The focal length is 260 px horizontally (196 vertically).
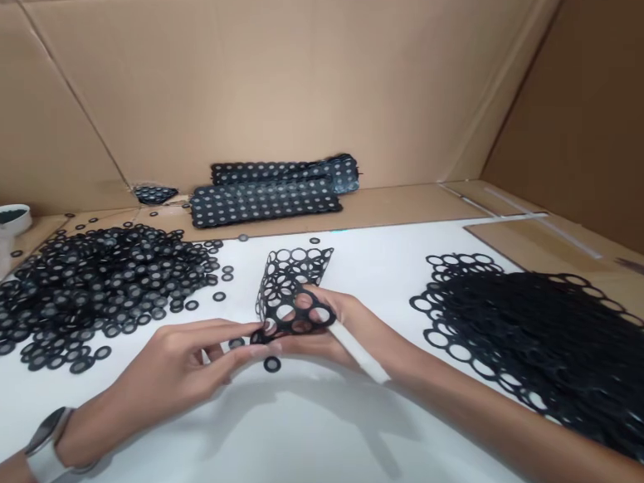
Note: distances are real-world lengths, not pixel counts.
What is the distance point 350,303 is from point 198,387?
0.168 metres

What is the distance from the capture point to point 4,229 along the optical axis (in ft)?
1.194

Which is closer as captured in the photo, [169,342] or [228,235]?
[169,342]

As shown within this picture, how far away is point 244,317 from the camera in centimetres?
35.3

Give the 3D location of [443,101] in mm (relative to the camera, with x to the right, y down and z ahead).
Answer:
(222, -346, 524)

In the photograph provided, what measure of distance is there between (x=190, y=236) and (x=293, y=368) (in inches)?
12.96

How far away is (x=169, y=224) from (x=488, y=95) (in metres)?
0.683

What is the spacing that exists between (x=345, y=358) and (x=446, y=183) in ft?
2.084

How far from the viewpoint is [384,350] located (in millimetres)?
262

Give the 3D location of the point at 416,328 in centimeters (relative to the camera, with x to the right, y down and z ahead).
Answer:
(10.8, 13.7, 37.2)

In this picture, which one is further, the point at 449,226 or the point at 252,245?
the point at 449,226

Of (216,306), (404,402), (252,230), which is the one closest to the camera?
(404,402)

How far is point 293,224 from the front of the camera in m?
0.521

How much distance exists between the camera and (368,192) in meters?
0.647

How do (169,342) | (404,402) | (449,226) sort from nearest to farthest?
(169,342), (404,402), (449,226)

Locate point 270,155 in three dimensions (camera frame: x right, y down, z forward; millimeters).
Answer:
(-104, -240, 528)

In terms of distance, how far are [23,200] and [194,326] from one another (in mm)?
608

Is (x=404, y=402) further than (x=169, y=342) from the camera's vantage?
Yes

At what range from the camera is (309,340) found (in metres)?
0.273

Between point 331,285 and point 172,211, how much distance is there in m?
0.405

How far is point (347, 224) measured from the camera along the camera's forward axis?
21.29 inches

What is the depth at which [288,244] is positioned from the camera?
18.96 inches

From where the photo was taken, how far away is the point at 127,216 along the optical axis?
1.649ft
